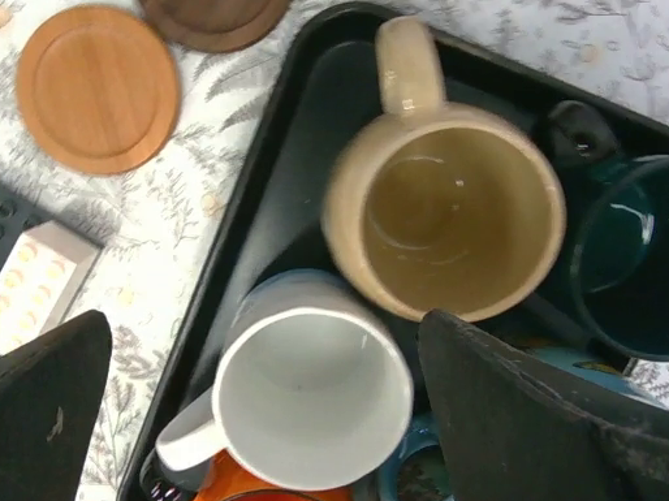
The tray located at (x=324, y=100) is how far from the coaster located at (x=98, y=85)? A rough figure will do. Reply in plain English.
12 cm
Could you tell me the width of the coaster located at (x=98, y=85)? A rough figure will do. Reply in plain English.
It measures about 9 cm.
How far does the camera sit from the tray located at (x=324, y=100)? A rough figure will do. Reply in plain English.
Depth: 31 cm.
